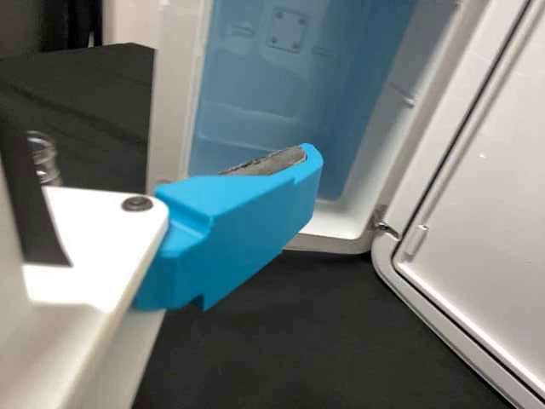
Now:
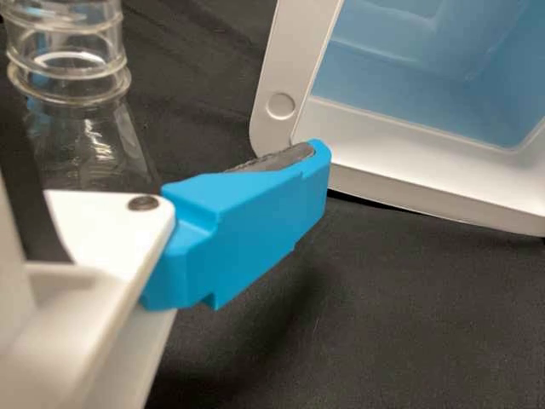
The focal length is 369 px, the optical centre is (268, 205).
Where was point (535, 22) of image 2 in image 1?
[339, 118]
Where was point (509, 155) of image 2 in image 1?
[334, 204]
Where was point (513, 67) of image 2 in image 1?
[334, 147]
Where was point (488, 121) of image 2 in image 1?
[324, 184]
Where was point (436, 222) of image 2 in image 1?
[287, 255]
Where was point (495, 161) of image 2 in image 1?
[324, 209]
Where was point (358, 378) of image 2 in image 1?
[220, 352]
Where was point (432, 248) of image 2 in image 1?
[281, 271]
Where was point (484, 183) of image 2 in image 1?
[314, 224]
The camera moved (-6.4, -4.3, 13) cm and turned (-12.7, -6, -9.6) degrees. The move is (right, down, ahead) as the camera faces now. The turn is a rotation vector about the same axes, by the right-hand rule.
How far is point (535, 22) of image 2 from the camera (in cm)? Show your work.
Match in image 1: (339, 118)
Lens distortion: small
Without the rotation = (339, 118) rotated by (12.7, 6, 9.6) degrees = (410, 40)
Shift in x = 410 - 535 = -125 px
Pixels from centre = 410 - 268 = 142 px
Depth = (focal length * move right - pixels from centre * move ahead) / shift = (369 * (-6.4) - 142 * 13) / (-125) = (-2361.6 - 1846) / (-125) = -4207.6 / (-125) = 33.7 cm
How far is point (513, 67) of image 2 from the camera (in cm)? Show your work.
Match in image 1: (334, 147)
Lens distortion: small
Without the rotation = (334, 147) rotated by (12.7, 6, 9.6) degrees = (397, 73)
Shift in x = 397 - 513 = -116 px
Pixels from centre = 397 - 268 = 129 px
Depth = (focal length * move right - pixels from centre * move ahead) / shift = (369 * (-6.4) - 129 * 13) / (-116) = (-2361.6 - 1677) / (-116) = -4038.6 / (-116) = 34.8 cm
